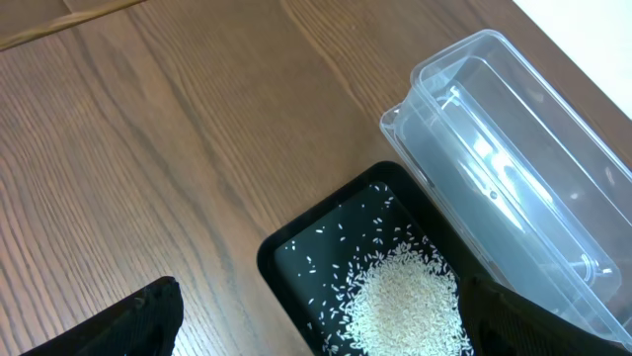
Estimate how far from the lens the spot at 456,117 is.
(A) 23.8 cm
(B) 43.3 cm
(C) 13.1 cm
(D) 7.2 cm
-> B
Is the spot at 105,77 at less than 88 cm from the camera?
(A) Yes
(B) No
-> A
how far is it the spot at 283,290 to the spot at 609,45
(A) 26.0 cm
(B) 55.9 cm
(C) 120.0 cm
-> B
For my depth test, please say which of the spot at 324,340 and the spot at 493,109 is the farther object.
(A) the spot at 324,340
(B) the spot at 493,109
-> B
